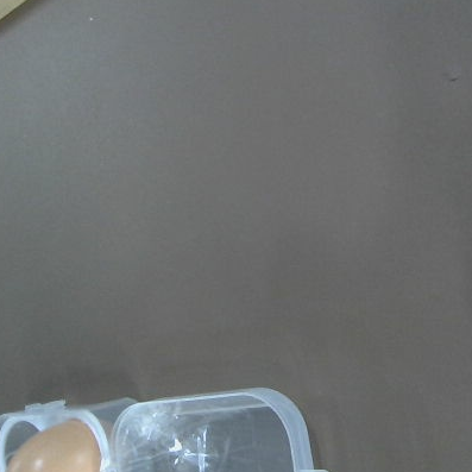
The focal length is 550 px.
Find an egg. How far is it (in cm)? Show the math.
Location: (56, 465)
Endpoints: (12, 458), (100, 458)
Apparent span = 100 − 12 = 88 px
Real span ≈ 4.3 cm
Depth = focal length × real span ÷ apparent span = 550 × 4.3 ÷ 88 = 26.9 cm
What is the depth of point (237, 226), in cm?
28.2
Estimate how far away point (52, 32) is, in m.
0.364
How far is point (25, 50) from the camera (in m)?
0.378
